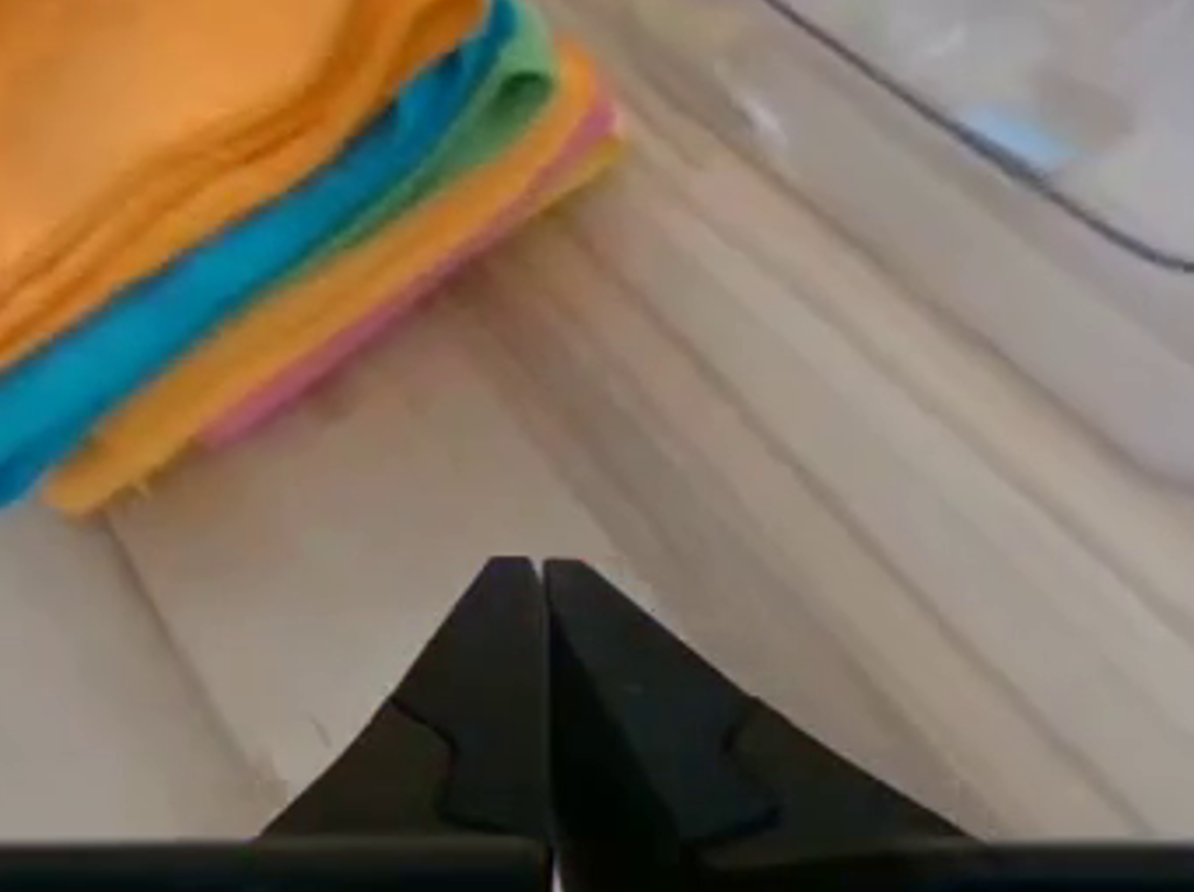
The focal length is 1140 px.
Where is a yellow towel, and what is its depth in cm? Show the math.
Position in the image: (341, 292)
Edge pixels: (87, 513), (596, 96)
Size in the image = sqrt((596 - 87)^2 + (513 - 96)^2) = 658 px
True size: about 18.5 cm
Depth = focal length * true size / size in the image = 1140 * 18.5 / 658 = 32.1 cm
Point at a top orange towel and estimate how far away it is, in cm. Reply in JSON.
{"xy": [22, 127], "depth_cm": 29.9}
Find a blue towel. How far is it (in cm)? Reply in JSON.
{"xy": [15, 425], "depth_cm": 28.5}
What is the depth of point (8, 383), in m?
0.288
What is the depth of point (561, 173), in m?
0.327
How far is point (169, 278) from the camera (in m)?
0.292
